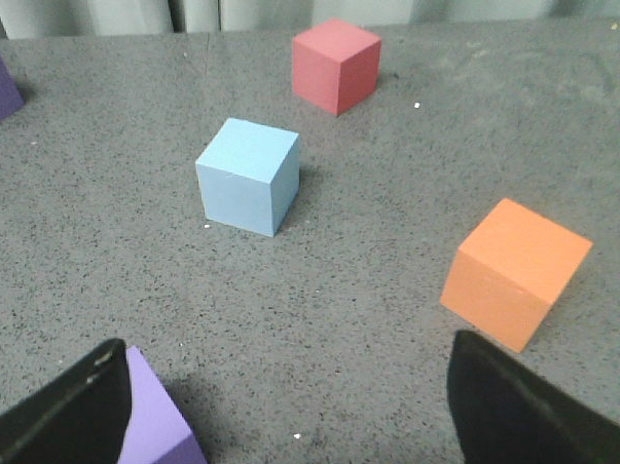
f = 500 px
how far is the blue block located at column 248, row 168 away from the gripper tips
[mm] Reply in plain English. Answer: The Euclidean distance from the gripper fingertips to the blue block located at column 248, row 168 is 263 mm.
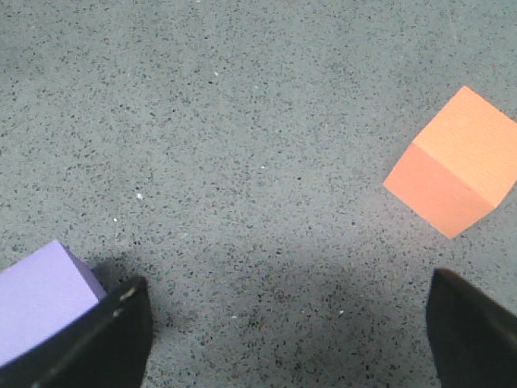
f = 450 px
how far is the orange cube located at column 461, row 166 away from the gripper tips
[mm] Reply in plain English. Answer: The Euclidean distance from the gripper fingertips to the orange cube located at column 461, row 166 is 185 mm.
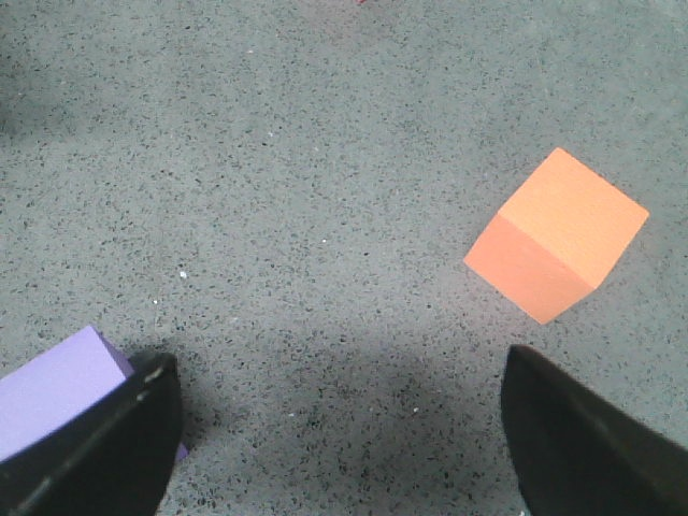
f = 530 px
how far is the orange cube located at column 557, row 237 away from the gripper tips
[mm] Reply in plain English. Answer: The Euclidean distance from the gripper fingertips to the orange cube located at column 557, row 237 is 190 mm.
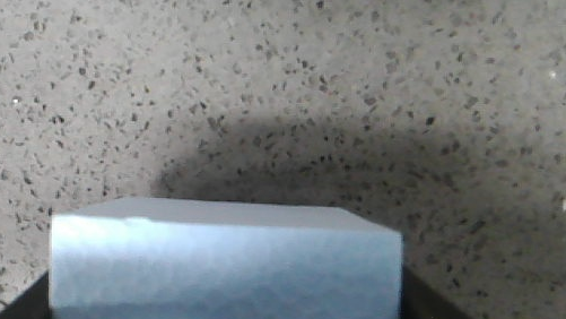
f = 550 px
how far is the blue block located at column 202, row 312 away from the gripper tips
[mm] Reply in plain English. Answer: The Euclidean distance from the gripper fingertips to the blue block located at column 202, row 312 is 22 mm.
